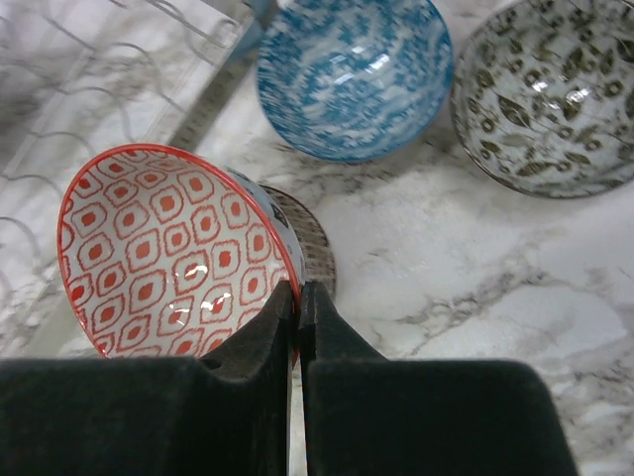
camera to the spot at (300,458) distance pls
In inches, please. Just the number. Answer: 2.8
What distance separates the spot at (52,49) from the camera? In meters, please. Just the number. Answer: 0.345
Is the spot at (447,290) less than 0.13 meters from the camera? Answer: no
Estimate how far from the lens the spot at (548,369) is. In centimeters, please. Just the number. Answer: 24.9
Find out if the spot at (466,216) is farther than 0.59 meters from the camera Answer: no
